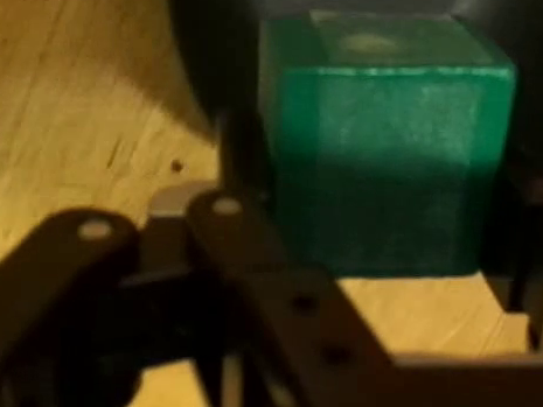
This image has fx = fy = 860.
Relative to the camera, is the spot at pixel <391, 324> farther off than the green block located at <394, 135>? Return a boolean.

True

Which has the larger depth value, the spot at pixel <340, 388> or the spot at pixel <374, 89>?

spot at pixel <374, 89>

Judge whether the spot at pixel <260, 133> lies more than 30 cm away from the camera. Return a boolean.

False

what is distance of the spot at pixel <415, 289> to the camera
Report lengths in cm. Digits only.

36.1

